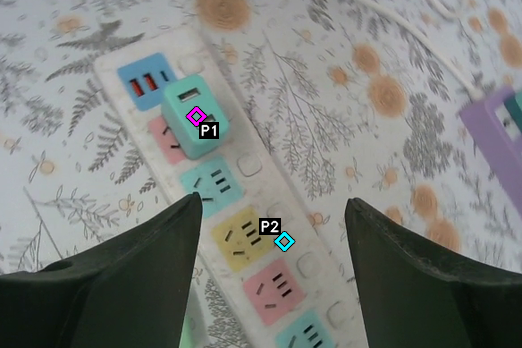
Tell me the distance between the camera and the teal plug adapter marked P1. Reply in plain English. Depth: 20.2 centimeters.
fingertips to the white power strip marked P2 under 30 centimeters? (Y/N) Y
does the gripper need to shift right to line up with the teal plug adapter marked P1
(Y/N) N
